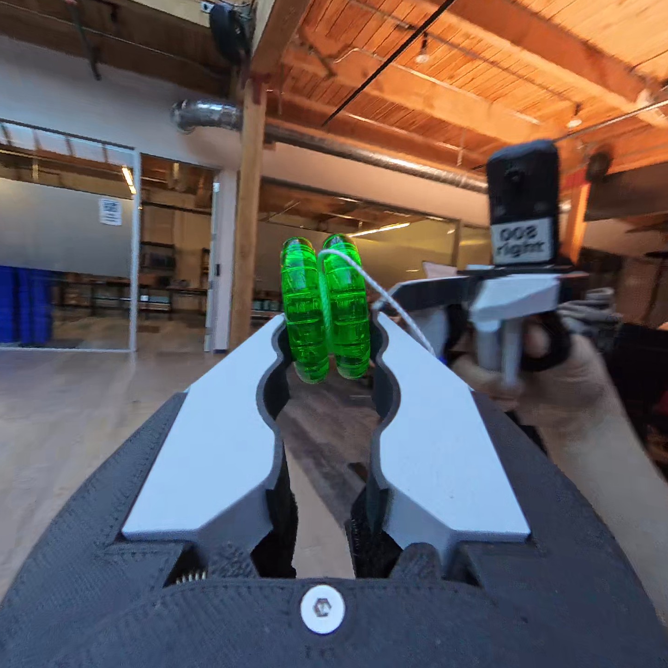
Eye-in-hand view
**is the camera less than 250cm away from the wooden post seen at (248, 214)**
No

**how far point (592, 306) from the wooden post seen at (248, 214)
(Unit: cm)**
Approx. 310.7cm

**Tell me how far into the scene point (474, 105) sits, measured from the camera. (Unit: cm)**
Approx. 459.2cm

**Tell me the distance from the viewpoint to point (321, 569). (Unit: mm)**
Approx. 1306mm

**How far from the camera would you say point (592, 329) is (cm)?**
Approx. 136.1cm

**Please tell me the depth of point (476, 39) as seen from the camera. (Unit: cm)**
Approx. 362.7cm

